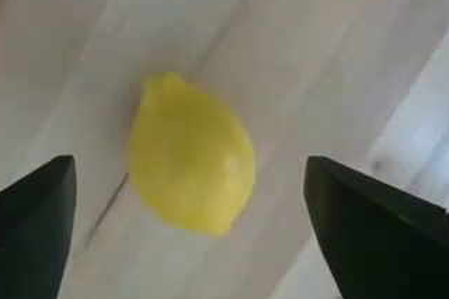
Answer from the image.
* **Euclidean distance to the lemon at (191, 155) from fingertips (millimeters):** 36
